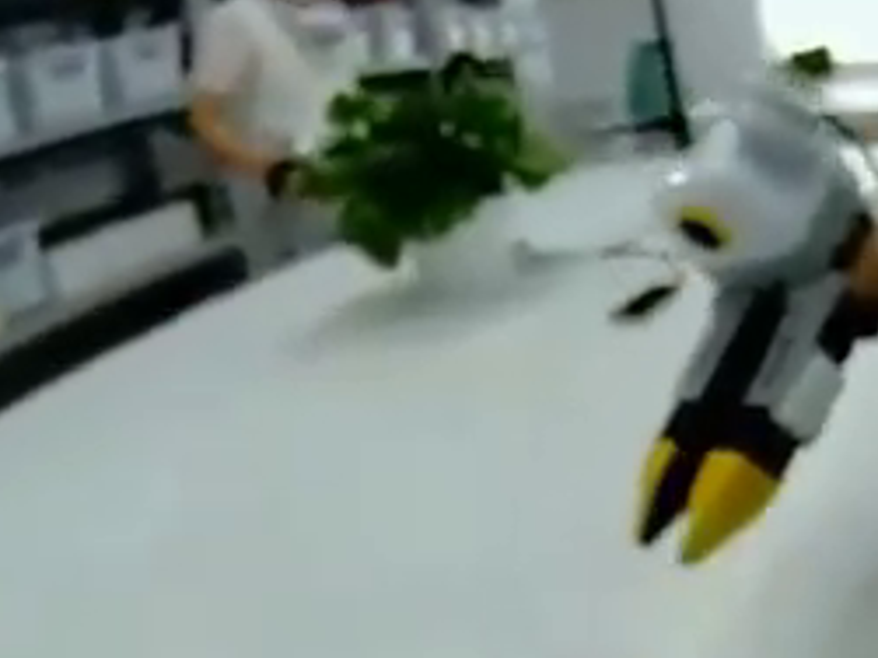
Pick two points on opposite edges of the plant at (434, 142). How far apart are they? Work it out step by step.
Actual span ≈ 28.3 cm
Edge pixels: (324, 202), (515, 100)
Span in pixels = √((515 − 324)² + (202 − 100)²) = 217 px
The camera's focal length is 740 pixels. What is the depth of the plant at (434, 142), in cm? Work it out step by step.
Depth = focal length × actual span / span in pixels = 740 × 28.3 / 217 = 96.5 cm
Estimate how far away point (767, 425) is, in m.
0.279
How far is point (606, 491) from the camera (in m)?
0.507
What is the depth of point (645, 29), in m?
4.616
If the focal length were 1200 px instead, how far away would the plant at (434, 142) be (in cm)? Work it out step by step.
Depth = focal length × actual span / span in pixels = 1200 × 28.3 / 217 = 156.5 cm
